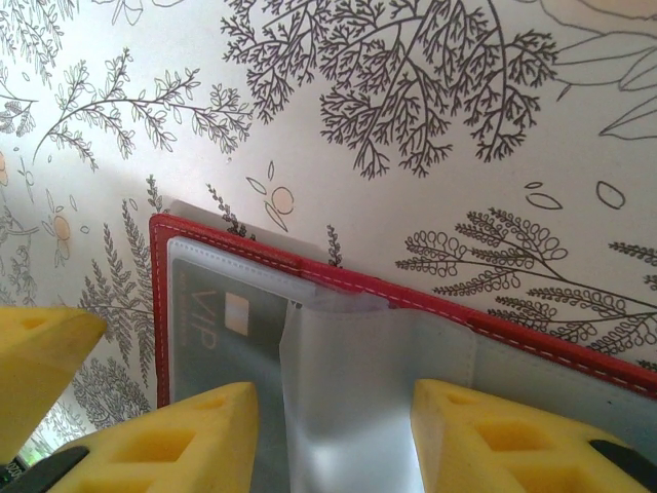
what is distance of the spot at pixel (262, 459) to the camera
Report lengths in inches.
4.7 inches
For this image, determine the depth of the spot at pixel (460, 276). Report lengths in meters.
0.086 meters
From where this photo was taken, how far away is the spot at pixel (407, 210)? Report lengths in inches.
3.5 inches
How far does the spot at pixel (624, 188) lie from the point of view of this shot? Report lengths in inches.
2.7 inches
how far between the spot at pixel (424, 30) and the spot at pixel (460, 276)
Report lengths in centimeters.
5.1 centimeters
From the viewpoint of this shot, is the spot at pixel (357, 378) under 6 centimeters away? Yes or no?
No
